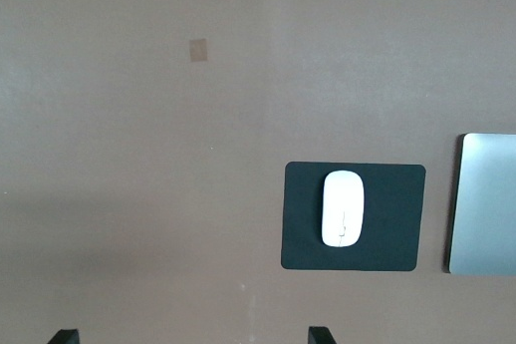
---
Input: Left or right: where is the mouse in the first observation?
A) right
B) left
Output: A
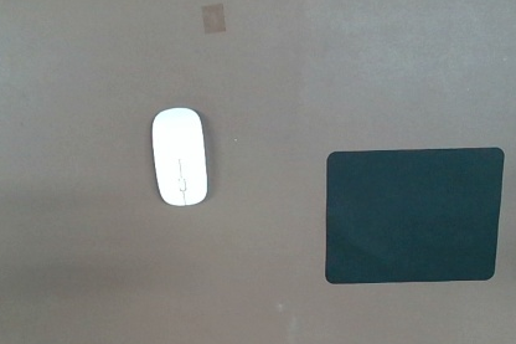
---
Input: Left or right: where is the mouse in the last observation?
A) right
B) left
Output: B
